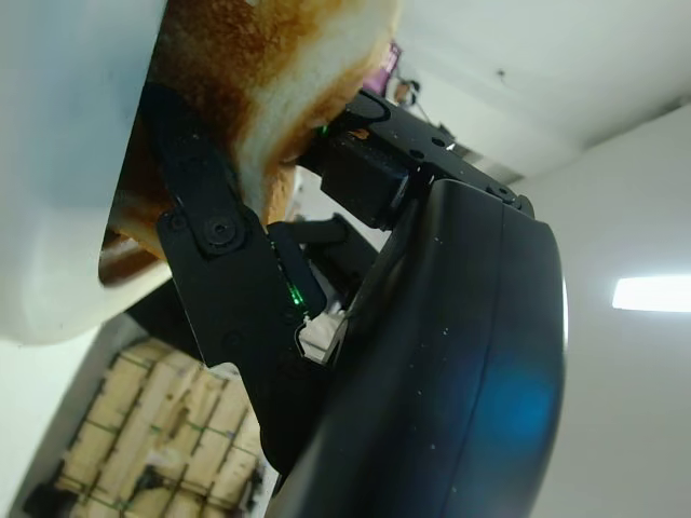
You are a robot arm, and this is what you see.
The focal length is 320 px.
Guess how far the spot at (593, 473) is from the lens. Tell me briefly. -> Estimated at 2.23 m.
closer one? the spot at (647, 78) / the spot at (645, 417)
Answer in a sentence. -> The spot at (645, 417) is closer to the camera.
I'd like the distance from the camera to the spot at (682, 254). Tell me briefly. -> 2.24 m, roughly.
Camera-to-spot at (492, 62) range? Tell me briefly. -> Approximately 3.06 m.
